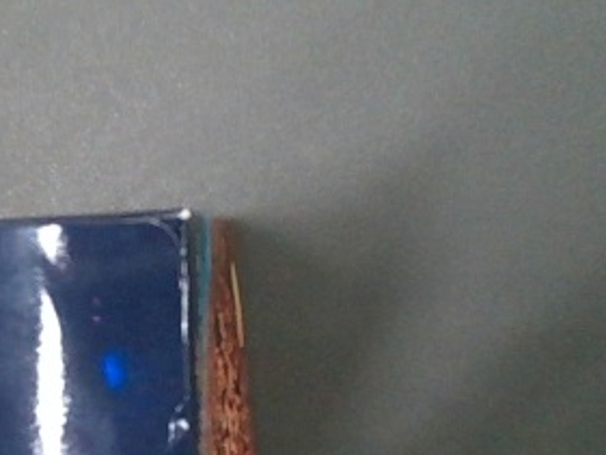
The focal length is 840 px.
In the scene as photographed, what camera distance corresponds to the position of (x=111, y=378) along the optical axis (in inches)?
4.59

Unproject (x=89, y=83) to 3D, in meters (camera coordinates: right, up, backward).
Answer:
(-0.054, 0.036, -0.212)

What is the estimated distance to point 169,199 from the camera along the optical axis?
212 mm

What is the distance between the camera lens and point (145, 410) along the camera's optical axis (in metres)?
0.12

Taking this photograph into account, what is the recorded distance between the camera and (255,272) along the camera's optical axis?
0.697ft

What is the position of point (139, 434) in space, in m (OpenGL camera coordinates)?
(-0.024, -0.030, -0.117)

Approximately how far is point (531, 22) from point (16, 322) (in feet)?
0.47

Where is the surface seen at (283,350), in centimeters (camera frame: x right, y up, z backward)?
(-0.5, -3.2, -21.4)

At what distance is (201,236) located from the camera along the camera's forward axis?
0.401 ft

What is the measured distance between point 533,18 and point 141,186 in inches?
3.94

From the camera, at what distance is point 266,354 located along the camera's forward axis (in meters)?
0.21

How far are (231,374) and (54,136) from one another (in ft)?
0.28

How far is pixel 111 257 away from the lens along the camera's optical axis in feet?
0.38

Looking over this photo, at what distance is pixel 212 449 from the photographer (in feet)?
0.44

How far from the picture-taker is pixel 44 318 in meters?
0.12
